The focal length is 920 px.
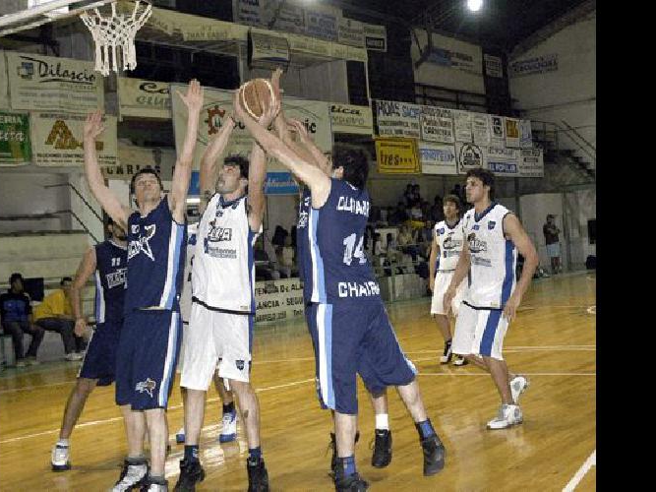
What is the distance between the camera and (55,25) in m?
16.2

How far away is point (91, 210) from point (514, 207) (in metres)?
16.7

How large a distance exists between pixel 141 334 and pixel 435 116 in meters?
19.8

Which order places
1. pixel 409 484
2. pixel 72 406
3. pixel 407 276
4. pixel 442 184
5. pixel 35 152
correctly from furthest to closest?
pixel 442 184 > pixel 407 276 > pixel 35 152 > pixel 72 406 > pixel 409 484

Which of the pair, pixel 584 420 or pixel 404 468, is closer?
pixel 404 468

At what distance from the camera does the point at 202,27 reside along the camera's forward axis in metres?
17.7

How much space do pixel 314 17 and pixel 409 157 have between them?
4.09m

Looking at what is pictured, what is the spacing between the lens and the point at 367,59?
23.4m

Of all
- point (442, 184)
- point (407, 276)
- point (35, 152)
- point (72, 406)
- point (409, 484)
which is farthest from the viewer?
point (442, 184)

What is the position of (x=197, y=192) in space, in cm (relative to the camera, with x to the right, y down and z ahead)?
(-250, -103, 1761)

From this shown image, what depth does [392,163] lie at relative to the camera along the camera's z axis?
22.1 meters

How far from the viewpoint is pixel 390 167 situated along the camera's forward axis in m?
22.0

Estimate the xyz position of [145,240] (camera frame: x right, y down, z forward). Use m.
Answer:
(-0.95, -0.03, 4.77)

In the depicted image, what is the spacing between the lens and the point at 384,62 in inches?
1023

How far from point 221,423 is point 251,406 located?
1992 millimetres

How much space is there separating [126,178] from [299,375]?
326 inches

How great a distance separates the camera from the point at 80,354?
12.5 m

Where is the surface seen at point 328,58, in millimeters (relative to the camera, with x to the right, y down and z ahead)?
(-1, -4236, 20903)

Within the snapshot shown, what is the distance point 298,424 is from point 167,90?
11.1 meters

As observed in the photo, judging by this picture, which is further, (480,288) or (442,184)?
(442,184)

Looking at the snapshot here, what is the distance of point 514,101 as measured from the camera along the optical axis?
31.5 metres

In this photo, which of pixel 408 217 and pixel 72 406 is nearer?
pixel 72 406

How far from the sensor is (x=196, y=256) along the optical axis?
506cm
